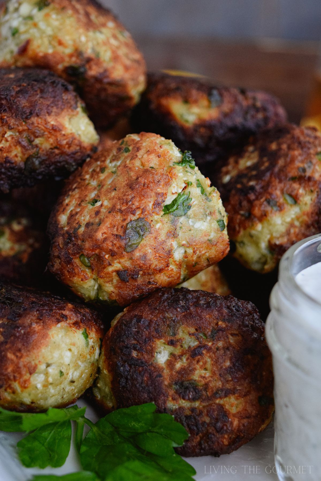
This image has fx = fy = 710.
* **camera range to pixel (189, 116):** 236 mm
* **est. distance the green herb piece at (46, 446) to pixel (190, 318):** 48 mm
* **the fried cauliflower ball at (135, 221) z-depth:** 186 mm
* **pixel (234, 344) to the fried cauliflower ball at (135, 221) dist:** 41 mm
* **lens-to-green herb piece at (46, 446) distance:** 175 mm
